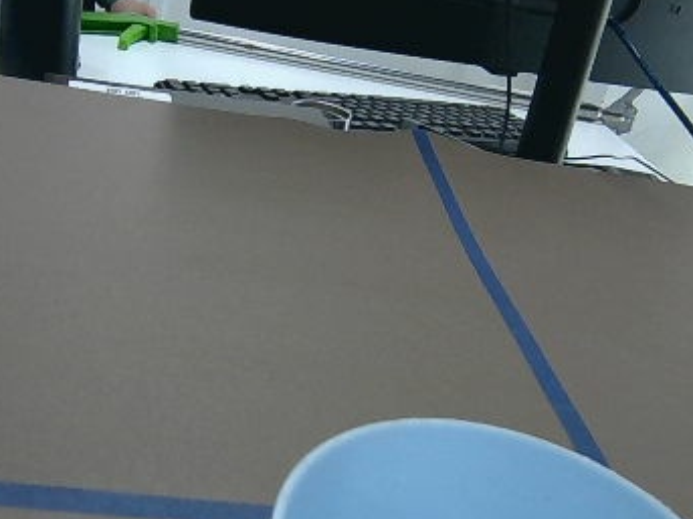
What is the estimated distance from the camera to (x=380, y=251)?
46.4 centimetres

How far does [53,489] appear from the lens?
0.26 meters

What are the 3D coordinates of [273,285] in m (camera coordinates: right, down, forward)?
(-0.032, 0.011, 0.405)

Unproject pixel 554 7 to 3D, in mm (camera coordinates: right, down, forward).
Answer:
(166, -202, 766)

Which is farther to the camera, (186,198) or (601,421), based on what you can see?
(186,198)

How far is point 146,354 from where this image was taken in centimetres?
33.3

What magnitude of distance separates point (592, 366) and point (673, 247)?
0.19m

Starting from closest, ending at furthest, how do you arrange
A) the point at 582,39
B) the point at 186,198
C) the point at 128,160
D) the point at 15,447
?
the point at 15,447
the point at 186,198
the point at 128,160
the point at 582,39

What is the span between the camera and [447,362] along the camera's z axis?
37.5 centimetres

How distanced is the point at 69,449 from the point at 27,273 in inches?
4.54

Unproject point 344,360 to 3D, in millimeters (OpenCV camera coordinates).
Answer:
(-1, 39, 358)

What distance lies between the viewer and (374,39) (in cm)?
74.7

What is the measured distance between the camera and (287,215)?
18.90 inches

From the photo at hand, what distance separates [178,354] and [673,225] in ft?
1.23

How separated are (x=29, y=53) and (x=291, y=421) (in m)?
0.61

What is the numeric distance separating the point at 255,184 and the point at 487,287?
14.2 cm

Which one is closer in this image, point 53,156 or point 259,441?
point 259,441

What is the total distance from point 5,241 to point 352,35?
1.364 ft

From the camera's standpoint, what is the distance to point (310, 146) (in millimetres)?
590

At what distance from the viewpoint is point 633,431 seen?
0.36 metres

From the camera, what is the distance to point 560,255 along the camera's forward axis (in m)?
0.51

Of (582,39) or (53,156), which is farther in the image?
(582,39)

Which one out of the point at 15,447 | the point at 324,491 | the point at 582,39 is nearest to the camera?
the point at 324,491
